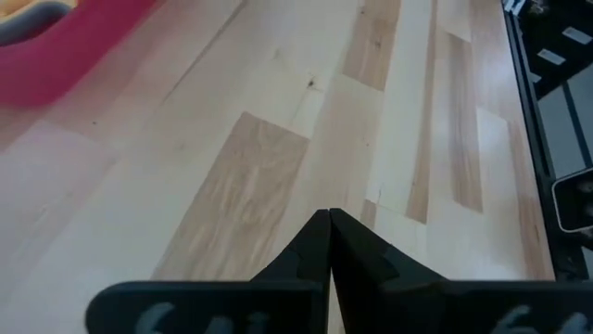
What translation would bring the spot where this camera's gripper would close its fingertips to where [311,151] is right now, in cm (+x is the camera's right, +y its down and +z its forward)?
(-0.2, -3.1, 7.8)

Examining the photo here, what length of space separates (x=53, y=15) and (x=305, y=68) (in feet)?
0.52

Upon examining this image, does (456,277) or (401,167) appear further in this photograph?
(401,167)

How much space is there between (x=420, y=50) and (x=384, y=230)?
19.6cm

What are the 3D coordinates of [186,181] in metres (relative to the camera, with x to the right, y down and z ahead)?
(-0.058, 0.006, 0.155)

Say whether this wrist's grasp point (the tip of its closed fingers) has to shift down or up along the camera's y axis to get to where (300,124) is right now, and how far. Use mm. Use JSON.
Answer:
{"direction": "up", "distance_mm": 49}

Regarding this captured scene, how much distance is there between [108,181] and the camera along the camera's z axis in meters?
0.14

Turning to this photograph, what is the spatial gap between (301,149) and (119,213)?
0.338 ft

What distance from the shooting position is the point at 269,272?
0.204 ft

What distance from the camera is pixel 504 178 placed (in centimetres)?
22.7

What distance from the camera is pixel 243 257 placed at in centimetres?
14.5

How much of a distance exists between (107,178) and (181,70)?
0.275 feet

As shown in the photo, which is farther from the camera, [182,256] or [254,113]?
[254,113]

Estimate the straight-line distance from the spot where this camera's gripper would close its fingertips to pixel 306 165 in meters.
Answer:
0.07

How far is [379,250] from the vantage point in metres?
0.07

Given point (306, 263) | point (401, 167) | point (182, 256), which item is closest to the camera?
point (306, 263)

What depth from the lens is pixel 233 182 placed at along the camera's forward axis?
6.40 inches

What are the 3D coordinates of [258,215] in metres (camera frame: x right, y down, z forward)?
(-0.021, 0.024, 0.157)

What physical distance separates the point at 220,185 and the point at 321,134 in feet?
0.24

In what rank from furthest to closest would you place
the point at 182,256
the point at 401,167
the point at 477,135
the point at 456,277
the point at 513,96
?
the point at 513,96 > the point at 477,135 > the point at 401,167 > the point at 456,277 > the point at 182,256

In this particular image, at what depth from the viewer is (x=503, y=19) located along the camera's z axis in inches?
14.96

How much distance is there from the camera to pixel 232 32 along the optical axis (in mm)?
221

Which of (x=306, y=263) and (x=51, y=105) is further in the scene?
(x=51, y=105)

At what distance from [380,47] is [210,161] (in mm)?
190

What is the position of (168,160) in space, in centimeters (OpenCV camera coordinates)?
(-6.9, -0.5, 15.8)

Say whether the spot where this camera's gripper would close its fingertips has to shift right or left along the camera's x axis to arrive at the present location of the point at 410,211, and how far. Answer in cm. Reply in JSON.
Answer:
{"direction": "right", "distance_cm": 5.9}

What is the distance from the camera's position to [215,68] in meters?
0.20
